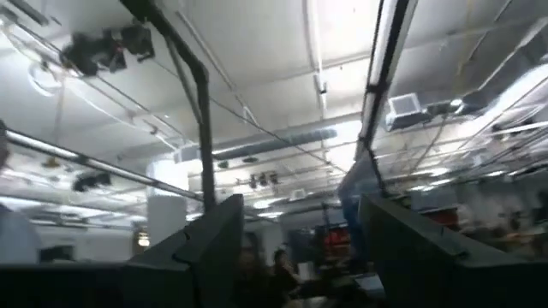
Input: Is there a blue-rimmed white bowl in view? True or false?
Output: false
Input: Point to the ceiling, then give the depth in cm. Don't guess: give "missing" if it isn't shown.
Output: [282, 85], 237cm
